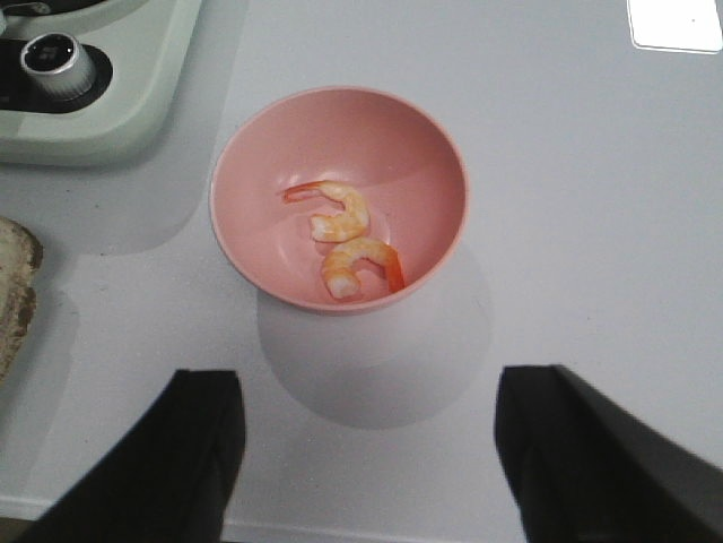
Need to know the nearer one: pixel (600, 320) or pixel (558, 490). pixel (558, 490)
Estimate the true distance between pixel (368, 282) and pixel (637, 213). 17.5cm
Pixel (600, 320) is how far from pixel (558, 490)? 26.3cm
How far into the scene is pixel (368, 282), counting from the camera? 31.5cm
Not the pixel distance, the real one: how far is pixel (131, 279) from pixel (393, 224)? 16.0cm
